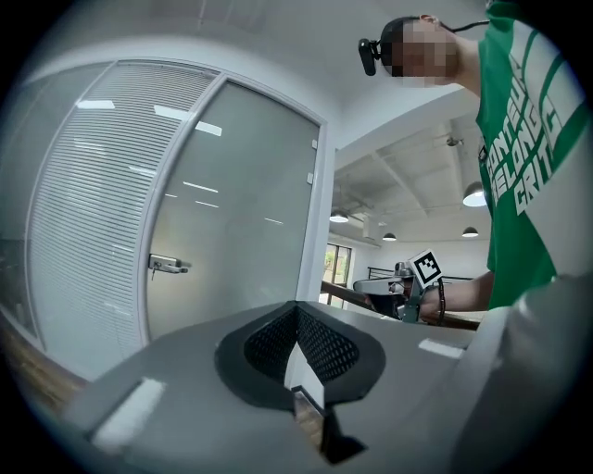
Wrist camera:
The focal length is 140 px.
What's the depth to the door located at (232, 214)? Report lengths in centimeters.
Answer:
68.4 centimeters
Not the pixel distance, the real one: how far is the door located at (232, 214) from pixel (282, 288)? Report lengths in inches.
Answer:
19.9 inches
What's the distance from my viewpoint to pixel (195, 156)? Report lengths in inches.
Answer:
23.0 inches
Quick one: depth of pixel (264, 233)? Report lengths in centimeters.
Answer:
76.2 centimeters
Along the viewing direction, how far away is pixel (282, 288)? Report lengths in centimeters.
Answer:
79.6 centimeters
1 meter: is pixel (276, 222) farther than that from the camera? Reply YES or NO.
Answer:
NO
